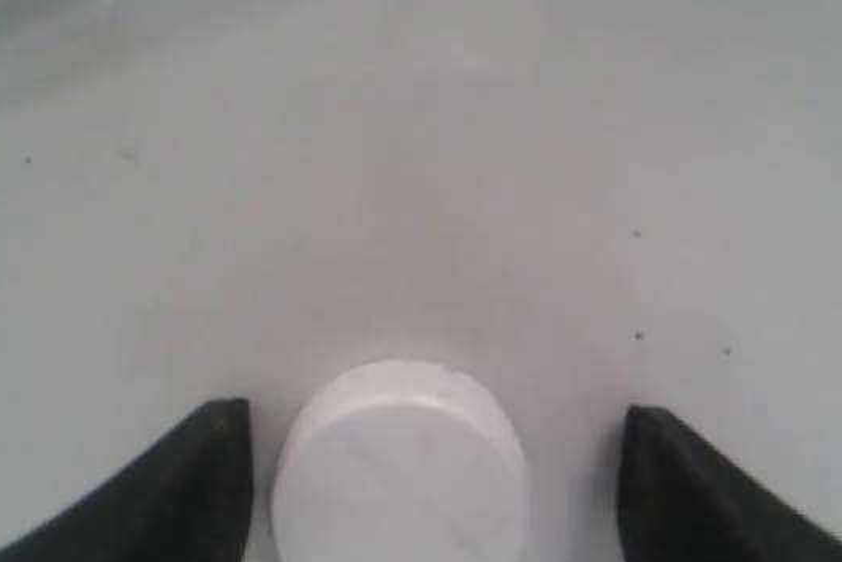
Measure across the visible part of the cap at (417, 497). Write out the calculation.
Actual size ~ 3.6 cm
Opposite edges: (271, 497), (527, 497)
Size in the image = 527 - 271 = 256 px
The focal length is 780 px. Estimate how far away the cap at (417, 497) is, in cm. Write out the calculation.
Distance = focal length * actual size / size in the image = 780 * 3.6 / 256 = 11.0 cm
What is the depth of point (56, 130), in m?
0.111
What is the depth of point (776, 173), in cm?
11.5
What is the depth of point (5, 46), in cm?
10.6
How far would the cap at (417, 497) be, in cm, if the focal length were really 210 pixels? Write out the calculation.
Distance = focal length * actual size / size in the image = 210 * 3.6 / 256 = 3.0 cm
